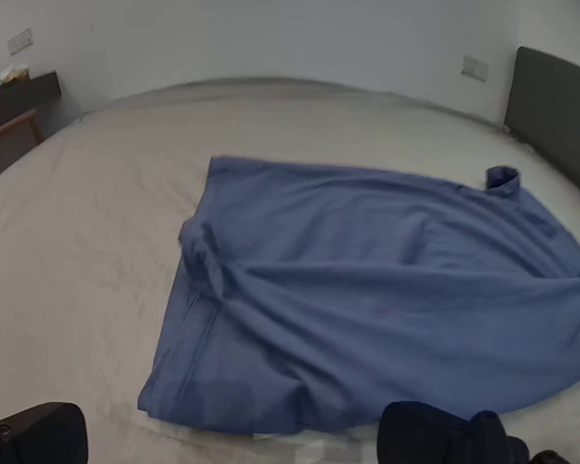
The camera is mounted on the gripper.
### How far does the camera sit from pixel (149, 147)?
Estimated at 45.8 centimeters.

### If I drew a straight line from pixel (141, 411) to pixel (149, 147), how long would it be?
approx 46.6 centimeters

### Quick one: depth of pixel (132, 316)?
About 17.9 centimeters.

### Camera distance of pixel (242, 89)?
That's 89.4 centimeters.

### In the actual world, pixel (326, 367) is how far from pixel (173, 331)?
I'd say 10.9 centimeters.

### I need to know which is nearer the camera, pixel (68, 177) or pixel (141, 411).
I'd say pixel (141, 411).

